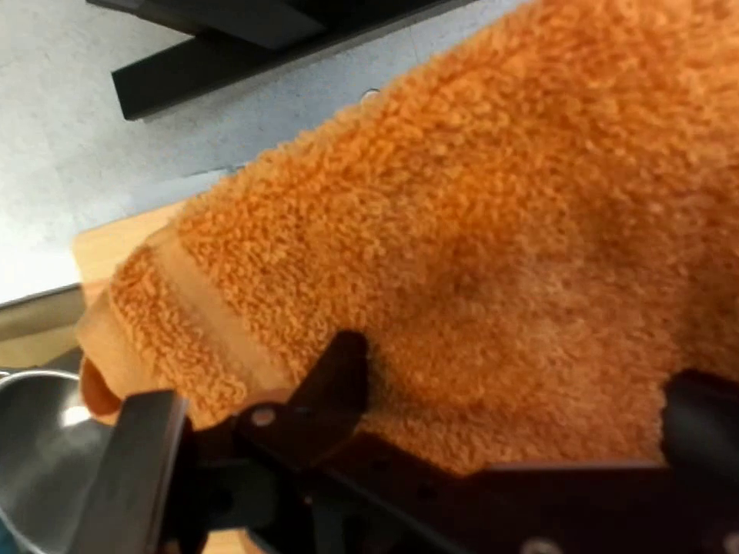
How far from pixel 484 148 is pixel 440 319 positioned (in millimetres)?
40

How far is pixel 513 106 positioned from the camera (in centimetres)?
11.5

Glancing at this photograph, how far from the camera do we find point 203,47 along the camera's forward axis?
756 mm

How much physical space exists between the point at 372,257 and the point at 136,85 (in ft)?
2.601

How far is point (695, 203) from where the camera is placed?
10.8 centimetres

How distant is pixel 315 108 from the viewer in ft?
2.518

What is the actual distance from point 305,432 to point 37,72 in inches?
39.55

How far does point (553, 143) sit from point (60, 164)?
0.976 metres

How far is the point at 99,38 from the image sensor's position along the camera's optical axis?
2.808ft

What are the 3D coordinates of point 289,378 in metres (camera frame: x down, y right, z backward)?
(0.026, -0.020, -0.145)

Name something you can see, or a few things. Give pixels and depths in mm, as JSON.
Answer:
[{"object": "orange towel", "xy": [510, 191], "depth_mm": 117}]

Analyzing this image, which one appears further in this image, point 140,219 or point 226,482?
point 140,219

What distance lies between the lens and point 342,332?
13.8 centimetres

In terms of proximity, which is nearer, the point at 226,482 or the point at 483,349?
the point at 226,482

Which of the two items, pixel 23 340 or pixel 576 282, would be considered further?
pixel 23 340

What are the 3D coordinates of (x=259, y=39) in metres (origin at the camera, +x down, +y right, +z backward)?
(-0.272, -0.124, -0.659)

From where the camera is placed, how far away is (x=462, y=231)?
0.122 metres

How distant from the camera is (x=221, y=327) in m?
0.146
